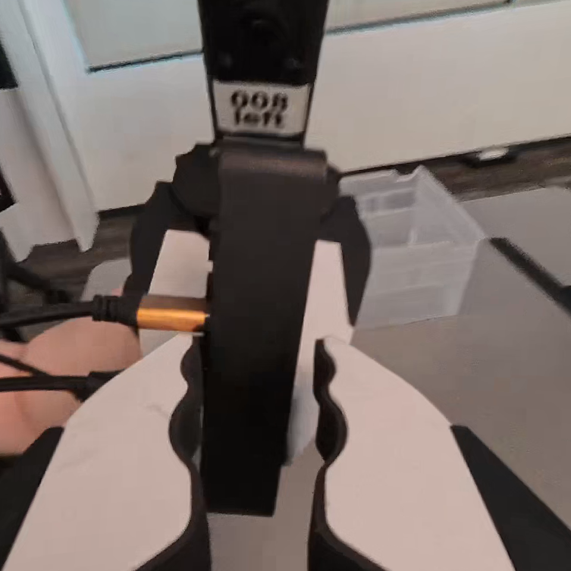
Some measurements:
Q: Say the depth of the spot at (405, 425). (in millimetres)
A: about 91 millimetres
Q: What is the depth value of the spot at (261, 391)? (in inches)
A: about 4.9 inches
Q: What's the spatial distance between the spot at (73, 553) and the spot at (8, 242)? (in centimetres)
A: about 292.8 centimetres
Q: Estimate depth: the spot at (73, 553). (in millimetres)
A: about 62 millimetres
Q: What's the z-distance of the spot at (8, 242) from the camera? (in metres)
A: about 2.584 metres
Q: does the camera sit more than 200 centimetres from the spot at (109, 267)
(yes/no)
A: no
